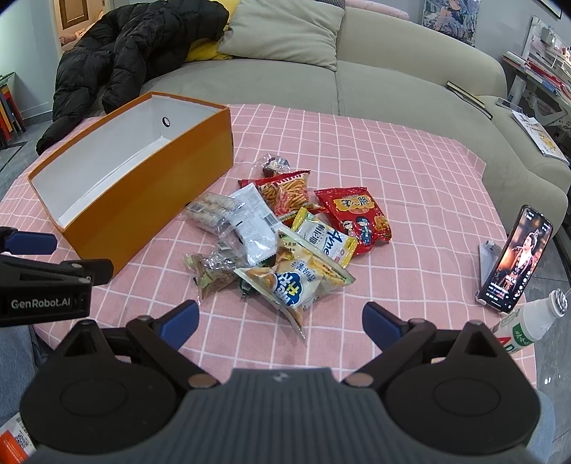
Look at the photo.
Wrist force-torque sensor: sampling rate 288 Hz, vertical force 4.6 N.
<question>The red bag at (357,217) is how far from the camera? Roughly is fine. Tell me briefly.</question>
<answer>Maybe 36 cm.</answer>
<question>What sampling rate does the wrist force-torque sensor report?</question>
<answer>The reported sampling rate is 288 Hz.</answer>
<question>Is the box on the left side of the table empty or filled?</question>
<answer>The box appears to be empty.</answer>
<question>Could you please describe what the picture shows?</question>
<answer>The picture shows a black gripper above a table with a pink checked cloth, on which there are a pile of assorted packets, an open box and a phone, with a sofa in the background.</answer>
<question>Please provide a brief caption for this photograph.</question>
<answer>Assorted packets lie on a checked tablecloth in front of a robotic gripper.</answer>
